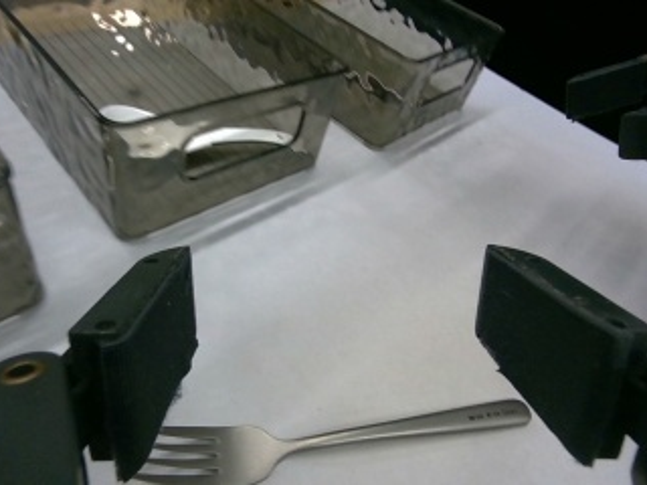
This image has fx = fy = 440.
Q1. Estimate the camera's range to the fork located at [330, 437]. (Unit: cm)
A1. 19.4

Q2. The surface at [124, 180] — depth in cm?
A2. 20.3

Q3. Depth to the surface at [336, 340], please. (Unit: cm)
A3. 22.8

